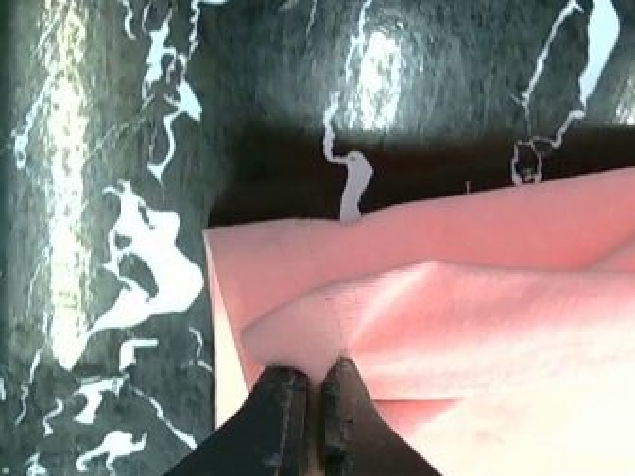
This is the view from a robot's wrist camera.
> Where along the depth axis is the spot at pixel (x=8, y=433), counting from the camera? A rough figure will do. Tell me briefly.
About 215 millimeters.
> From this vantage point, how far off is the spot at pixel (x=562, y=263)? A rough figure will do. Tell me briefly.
Approximately 169 millimeters.
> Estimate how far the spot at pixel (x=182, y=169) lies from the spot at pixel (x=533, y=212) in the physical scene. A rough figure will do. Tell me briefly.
Best guess: 88 millimeters.
